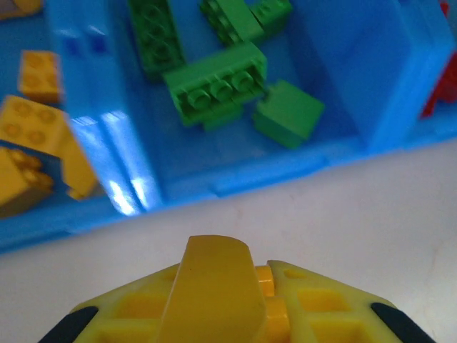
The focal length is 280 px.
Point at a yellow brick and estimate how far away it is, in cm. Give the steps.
Position in the image: (38, 78)
Edges: (39, 102), (42, 52)
Size in pixels = sqrt((42 - 39)^2 + (102 - 52)^2) = 50 px
True size: about 3.6 cm
Depth = focal length * true size / size in pixels = 280 * 3.6 / 50 = 20.2 cm
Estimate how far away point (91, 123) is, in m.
0.109
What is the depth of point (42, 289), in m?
0.193
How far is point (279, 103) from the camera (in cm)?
20.1
